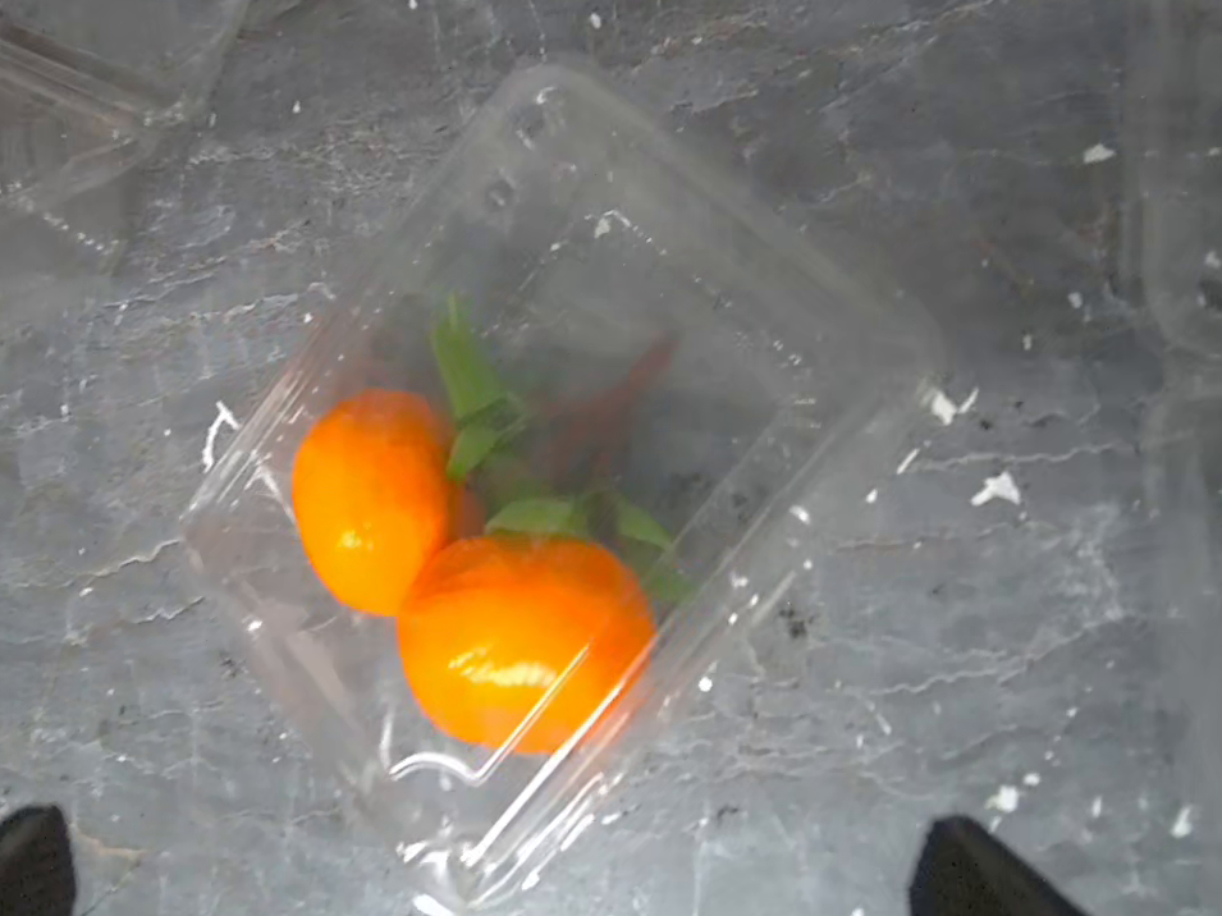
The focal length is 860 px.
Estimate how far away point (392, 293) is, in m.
0.300
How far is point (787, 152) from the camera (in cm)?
26.2
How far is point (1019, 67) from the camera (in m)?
0.244
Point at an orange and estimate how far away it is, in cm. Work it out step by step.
Position in the image: (521, 635)
Edges: (446, 734), (585, 541)
Apparent size = sqrt((585 - 446)^2 + (734 - 541)^2) = 238 px
Real size: about 5.4 cm
Depth = focal length * real size / apparent size = 860 * 5.4 / 238 = 19.5 cm
